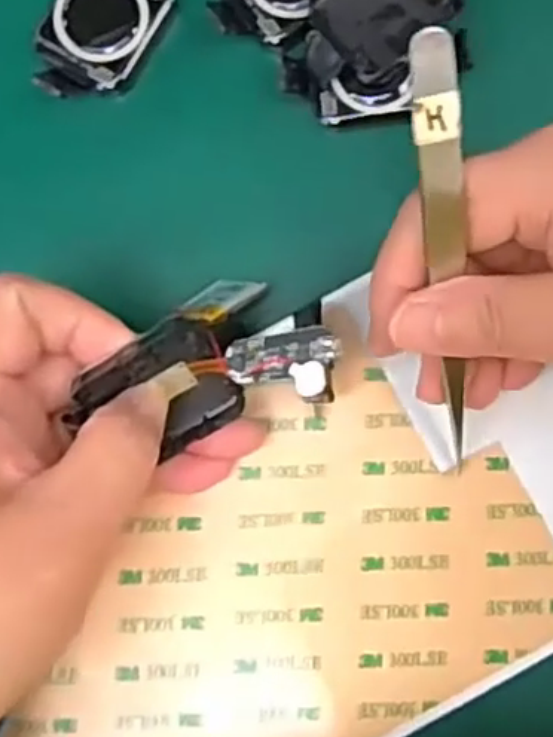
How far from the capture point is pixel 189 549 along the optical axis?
282mm

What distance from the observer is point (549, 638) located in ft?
0.874

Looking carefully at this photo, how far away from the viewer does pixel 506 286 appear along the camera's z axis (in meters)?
0.212

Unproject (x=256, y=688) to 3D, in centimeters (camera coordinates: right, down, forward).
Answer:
(-0.5, 9.4, 27.8)

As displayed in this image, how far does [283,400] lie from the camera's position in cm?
28.0

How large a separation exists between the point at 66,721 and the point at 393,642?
3.92 inches

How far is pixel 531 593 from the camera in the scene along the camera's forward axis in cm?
26.8

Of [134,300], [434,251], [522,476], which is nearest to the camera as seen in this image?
[434,251]

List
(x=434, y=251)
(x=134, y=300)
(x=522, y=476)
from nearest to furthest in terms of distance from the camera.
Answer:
(x=434, y=251) < (x=522, y=476) < (x=134, y=300)

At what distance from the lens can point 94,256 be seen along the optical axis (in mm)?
302

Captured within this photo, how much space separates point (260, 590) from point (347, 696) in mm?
40

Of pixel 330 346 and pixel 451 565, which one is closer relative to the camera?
pixel 330 346

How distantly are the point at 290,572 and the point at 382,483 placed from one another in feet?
0.124

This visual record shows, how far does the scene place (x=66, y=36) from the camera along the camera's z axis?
0.281 metres

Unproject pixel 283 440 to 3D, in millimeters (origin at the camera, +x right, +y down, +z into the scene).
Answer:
(3, 22, 279)

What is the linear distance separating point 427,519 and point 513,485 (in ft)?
0.091

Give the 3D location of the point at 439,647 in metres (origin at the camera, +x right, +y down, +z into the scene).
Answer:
(0.049, 0.083, 0.271)

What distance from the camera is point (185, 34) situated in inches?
11.24

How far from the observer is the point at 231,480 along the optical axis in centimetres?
28.1

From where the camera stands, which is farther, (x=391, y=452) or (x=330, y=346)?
(x=391, y=452)

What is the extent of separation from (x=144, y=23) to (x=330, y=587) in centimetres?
17.9

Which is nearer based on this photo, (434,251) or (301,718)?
(434,251)

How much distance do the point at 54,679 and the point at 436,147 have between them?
194 mm
